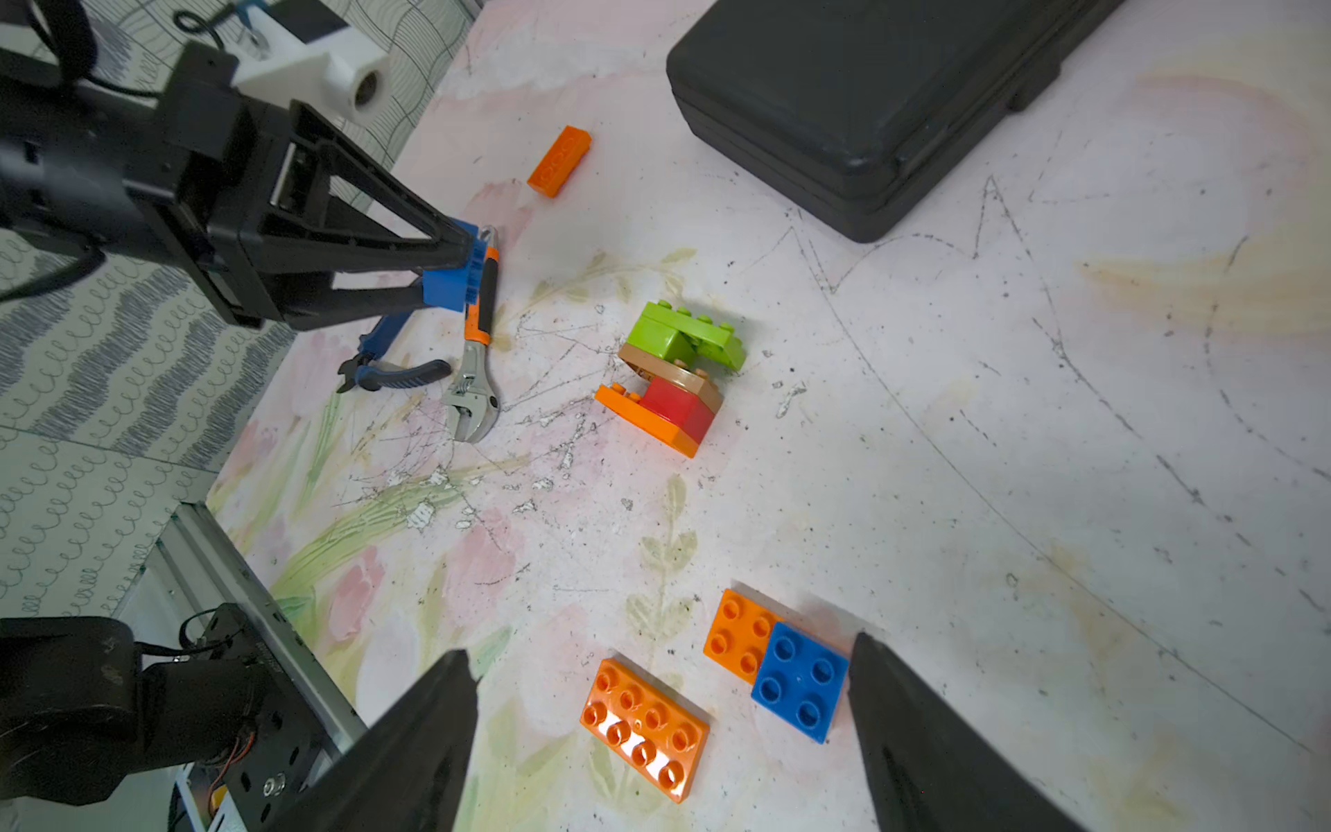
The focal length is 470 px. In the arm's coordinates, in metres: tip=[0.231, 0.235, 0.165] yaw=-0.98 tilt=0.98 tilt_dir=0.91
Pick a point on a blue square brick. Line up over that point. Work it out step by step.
Blue square brick: at (798, 692)
Where the gripper would land: (785, 659)
Error right in the image ≈ 0.004 m
Error up in the image ≈ -0.011 m
Image right, in the arm's axes = (cos(yaw), sin(yaw)) = (cos(-0.98), sin(-0.98)) = (0.557, -0.830)
Image up, in the arm's axes = (-sin(yaw), cos(yaw)) = (0.830, 0.557)
Move = error right × image right + error up × image up = 0.004 × (0.557, -0.830) + (-0.011) × (0.830, 0.557) = (-0.007, -0.009) m
Target = tip + move = (0.231, 0.235) + (-0.007, -0.009) = (0.224, 0.226) m
Length of the move = √((-0.007)² + (-0.009)²) = 0.011 m
Already lined up (within 0.02 m)? 0.011 < 0.02, so yes
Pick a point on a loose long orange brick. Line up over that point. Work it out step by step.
Loose long orange brick: at (645, 729)
Where the gripper would land: (785, 659)
Error right in the image ≈ -0.076 m
Error up in the image ≈ -0.031 m
Image right, in the arm's axes = (cos(yaw), sin(yaw)) = (cos(-0.98), sin(-0.98)) = (0.557, -0.830)
Image up, in the arm's axes = (-sin(yaw), cos(yaw)) = (0.830, 0.557)
Move = error right × image right + error up × image up = -0.076 × (0.557, -0.830) + (-0.031) × (0.830, 0.557) = (-0.068, 0.046) m
Target = tip + move = (0.231, 0.235) + (-0.068, 0.046) = (0.163, 0.281) m
Length of the move = √((-0.068)² + 0.046²) = 0.082 m
Already lined up (within 0.02 m)? 0.082 ≥ 0.02, so no
